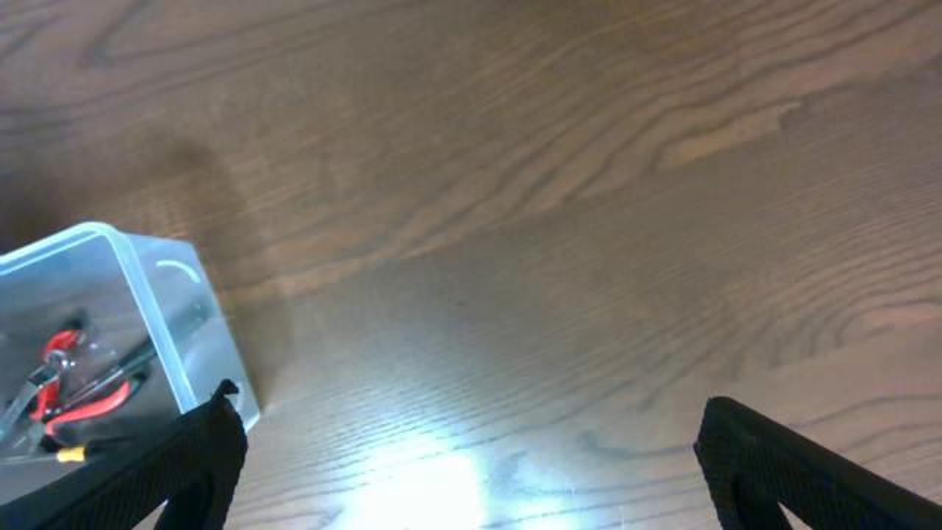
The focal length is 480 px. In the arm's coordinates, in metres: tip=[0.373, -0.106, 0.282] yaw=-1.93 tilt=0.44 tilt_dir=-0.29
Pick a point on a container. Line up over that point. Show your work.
Container: at (103, 286)
Spot straight below the gripper: (480, 310)
Error right in the picture ≈ -0.318 m
Error up in the picture ≈ 0.016 m
Picture right, in the arm's axes = (cos(yaw), sin(yaw)) = (cos(-1.93), sin(-1.93)) = (-0.352, -0.936)
Picture up, in the arm's axes = (-sin(yaw), cos(yaw)) = (0.936, -0.352)
Move = error right · picture right + error up · picture up = -0.318 · (-0.352, -0.936) + 0.016 · (0.936, -0.352) = (0.127, 0.292) m
Target = tip + move = (0.373, -0.106) + (0.127, 0.292) = (0.500, 0.186) m
Distance to move = √(0.127² + 0.292²) = 0.318 m
Lined up before moving (within 0.02 m)? 0.318 ≥ 0.02, so no
